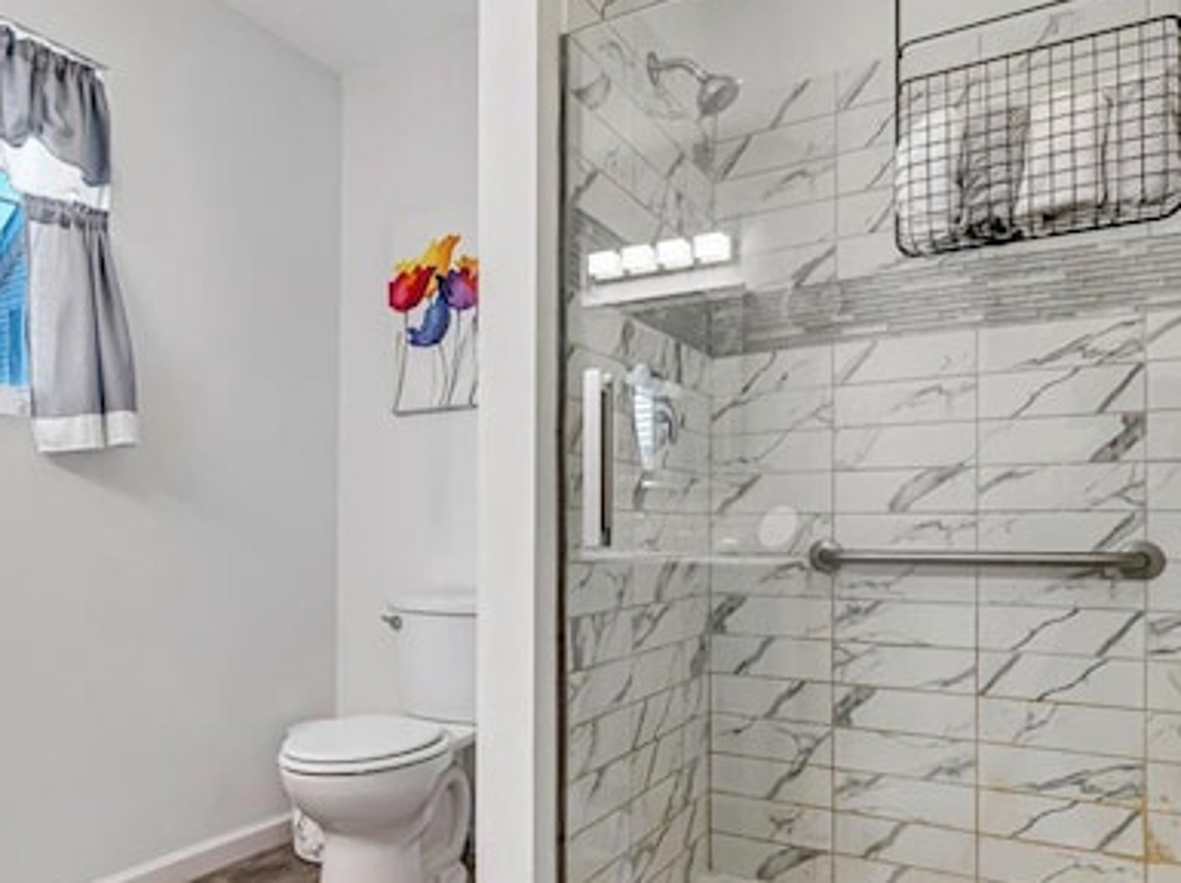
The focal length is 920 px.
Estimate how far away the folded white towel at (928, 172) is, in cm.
185.1
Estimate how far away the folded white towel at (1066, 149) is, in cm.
168.0
